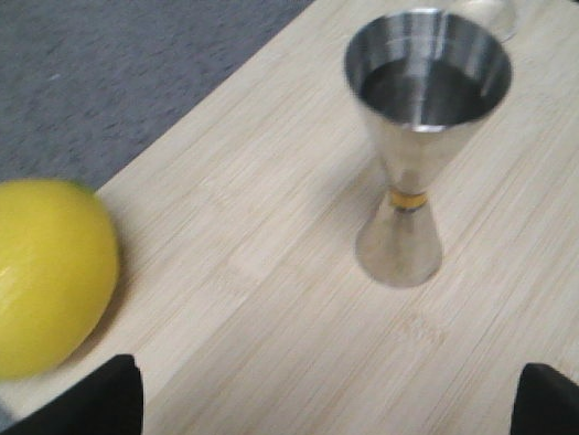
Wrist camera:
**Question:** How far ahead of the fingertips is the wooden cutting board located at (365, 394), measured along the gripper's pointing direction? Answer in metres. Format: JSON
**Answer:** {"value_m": 0.09}

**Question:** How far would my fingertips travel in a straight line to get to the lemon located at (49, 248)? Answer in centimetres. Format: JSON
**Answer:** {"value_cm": 13}

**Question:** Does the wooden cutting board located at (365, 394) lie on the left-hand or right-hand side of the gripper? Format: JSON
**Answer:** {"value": "right"}

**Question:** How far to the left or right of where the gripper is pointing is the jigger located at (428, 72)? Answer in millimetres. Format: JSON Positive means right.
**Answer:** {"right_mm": 31}

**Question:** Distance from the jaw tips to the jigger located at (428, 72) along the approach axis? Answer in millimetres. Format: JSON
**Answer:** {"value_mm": 78}

